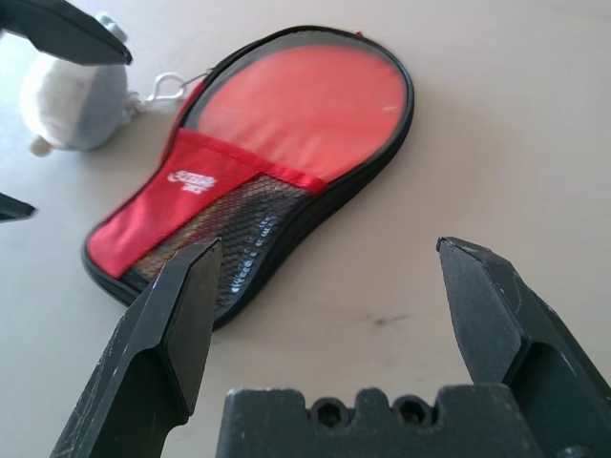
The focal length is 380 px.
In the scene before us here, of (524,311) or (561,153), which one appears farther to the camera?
(561,153)

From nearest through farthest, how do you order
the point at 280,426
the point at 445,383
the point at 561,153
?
the point at 280,426
the point at 445,383
the point at 561,153

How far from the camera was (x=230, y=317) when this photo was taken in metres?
0.222

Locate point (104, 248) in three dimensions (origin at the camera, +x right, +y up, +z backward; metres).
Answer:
(-0.126, -0.013, -0.241)

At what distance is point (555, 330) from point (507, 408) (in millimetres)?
26

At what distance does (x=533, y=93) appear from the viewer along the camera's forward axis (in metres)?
0.308

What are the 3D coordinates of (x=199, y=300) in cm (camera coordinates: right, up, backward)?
(-2.7, -1.9, -10.0)

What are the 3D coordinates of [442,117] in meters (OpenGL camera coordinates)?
(0.114, 0.088, -0.303)

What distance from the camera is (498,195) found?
25.7 cm

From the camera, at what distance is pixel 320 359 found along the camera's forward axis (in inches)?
8.21

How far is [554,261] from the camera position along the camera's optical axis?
0.227 meters

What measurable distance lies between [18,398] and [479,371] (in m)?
0.244

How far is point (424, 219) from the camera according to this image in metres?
0.252

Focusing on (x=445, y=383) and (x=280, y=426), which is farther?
(x=445, y=383)

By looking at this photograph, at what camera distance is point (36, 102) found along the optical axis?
0.270 meters

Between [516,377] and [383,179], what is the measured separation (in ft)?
0.670

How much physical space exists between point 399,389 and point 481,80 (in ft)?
0.874

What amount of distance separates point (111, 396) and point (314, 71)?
323 millimetres

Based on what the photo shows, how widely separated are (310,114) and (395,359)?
0.196 metres

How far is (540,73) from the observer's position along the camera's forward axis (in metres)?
0.320

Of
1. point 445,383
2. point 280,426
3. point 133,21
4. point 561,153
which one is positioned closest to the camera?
point 280,426

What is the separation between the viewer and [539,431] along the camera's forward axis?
0.257ft

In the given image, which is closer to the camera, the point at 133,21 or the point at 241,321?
the point at 241,321
